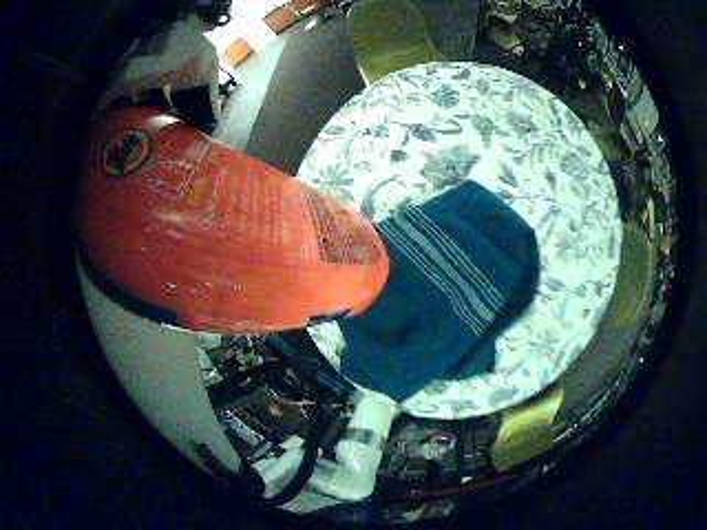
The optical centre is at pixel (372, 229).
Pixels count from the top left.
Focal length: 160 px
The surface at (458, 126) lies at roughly 29.7 centimetres from the camera.
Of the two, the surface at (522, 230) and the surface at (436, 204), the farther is the surface at (436, 204).
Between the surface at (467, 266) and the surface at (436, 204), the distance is 10.6 centimetres.
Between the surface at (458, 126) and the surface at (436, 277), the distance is 30.0 centimetres.
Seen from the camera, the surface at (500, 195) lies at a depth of 26.6 centimetres.
